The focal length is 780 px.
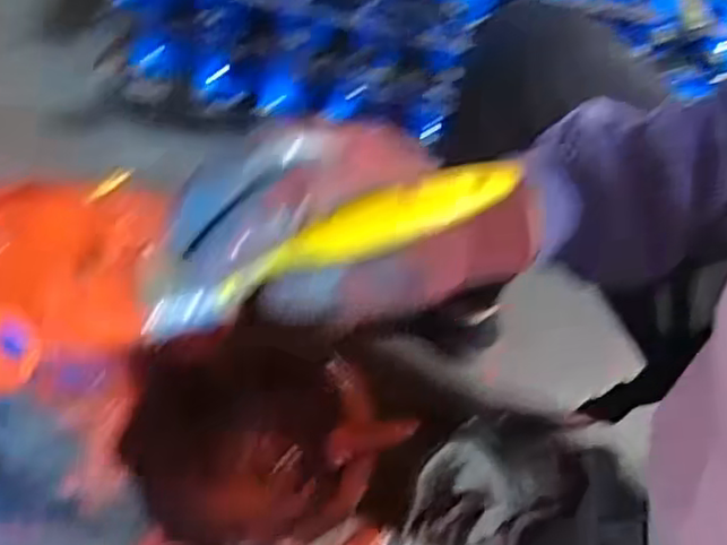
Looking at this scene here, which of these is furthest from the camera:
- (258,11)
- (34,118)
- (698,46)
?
(34,118)

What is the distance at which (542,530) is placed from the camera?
790 millimetres

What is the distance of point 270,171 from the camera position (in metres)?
0.284

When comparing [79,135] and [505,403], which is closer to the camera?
[505,403]

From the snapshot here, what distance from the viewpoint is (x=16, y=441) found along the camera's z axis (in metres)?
0.300

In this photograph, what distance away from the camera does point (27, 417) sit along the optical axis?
303mm

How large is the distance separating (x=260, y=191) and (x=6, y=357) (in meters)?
0.104

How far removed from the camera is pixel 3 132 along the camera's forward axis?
108.8 centimetres

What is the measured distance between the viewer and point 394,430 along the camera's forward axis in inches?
27.97

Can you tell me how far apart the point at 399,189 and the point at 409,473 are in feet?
2.097

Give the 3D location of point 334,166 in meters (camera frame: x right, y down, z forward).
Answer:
(-0.011, -0.040, 0.294)

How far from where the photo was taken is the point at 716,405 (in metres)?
0.327

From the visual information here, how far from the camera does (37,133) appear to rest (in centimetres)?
110.0

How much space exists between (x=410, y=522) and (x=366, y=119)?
1.538 ft

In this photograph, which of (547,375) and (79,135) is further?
(79,135)

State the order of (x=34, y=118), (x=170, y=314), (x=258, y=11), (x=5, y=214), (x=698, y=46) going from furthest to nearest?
(x=34, y=118), (x=258, y=11), (x=698, y=46), (x=5, y=214), (x=170, y=314)

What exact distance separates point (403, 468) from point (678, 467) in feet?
1.848

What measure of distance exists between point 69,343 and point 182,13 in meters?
0.675

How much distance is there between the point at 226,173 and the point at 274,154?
19 millimetres

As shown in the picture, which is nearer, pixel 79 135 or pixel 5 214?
pixel 5 214

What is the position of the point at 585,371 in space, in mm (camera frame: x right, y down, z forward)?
(242, 108, 855)

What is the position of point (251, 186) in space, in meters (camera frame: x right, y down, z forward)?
(-0.040, -0.031, 0.281)

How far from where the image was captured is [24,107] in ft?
3.521
